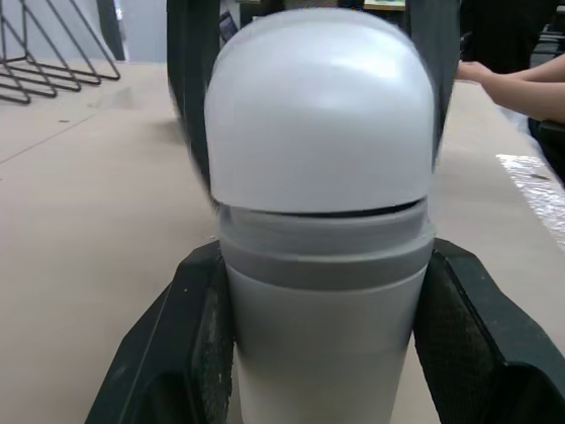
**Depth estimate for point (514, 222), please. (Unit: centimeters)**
about 22.5 centimeters

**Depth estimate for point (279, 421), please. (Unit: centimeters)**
about 8.6 centimeters

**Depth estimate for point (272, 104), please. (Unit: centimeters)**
about 6.3 centimeters

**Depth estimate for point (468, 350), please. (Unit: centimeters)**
about 6.2 centimeters

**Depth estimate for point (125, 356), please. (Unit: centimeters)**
about 6.2 centimeters

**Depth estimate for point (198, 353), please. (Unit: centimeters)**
about 6.0 centimeters

